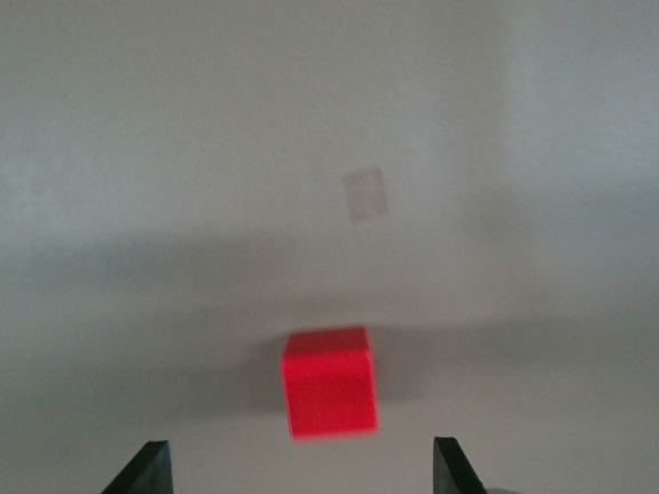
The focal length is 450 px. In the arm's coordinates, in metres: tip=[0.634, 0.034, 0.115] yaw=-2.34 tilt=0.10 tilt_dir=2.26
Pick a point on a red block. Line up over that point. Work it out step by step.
Red block: pixel (329, 381)
Going straight down, the gripper lands at: (315, 369)
Error right in the image ≈ 0.008 m
Error up in the image ≈ -0.006 m
Image right, in the arm's axes = (cos(yaw), sin(yaw)) = (cos(-2.34), sin(-2.34)) = (-0.696, -0.718)
Image up, in the arm's axes = (-sin(yaw), cos(yaw)) = (0.718, -0.696)
Move = error right * image right + error up * image up = 0.008 * (-0.696, -0.718) + (-0.006) * (0.718, -0.696) = (-0.010, -0.002) m
New position = tip + move = (0.634, 0.034) + (-0.010, -0.002) = (0.624, 0.032) m
Distance to move = sqrt((-0.010)^2 + (-0.002)^2) = 0.010 m
Lined up to begin with (within 0.02 m)? 0.010 < 0.02, so yes
